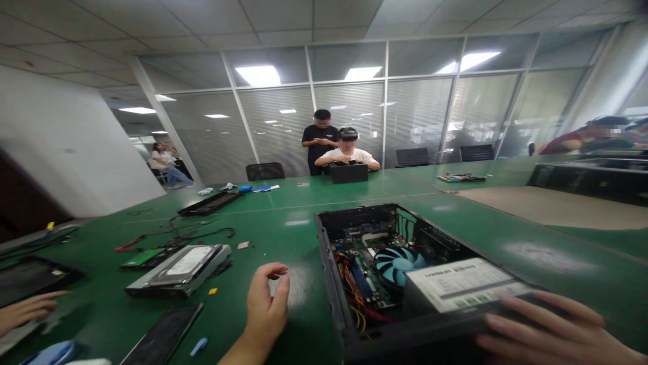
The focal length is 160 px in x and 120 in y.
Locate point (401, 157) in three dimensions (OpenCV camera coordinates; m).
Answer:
(1.169, -0.631, 2.461)

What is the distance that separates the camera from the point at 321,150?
2.261 meters

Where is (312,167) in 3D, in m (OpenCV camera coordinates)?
(-0.212, -0.404, 2.351)

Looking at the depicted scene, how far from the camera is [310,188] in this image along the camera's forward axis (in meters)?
1.258

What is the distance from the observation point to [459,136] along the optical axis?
5.471 metres

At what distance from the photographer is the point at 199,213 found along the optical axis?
0.894 meters

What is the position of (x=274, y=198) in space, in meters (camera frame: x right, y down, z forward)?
(-0.373, 0.096, 1.123)

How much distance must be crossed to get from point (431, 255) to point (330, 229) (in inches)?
10.81

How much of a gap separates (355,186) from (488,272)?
3.428ft

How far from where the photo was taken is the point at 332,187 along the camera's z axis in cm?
125.6

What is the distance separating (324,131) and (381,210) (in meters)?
1.912

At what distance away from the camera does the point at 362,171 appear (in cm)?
130.1

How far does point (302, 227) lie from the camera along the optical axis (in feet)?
2.214

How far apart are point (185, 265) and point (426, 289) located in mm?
555

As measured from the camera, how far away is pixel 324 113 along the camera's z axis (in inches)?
73.93

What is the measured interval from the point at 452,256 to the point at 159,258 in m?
0.817

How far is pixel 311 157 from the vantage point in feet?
7.537
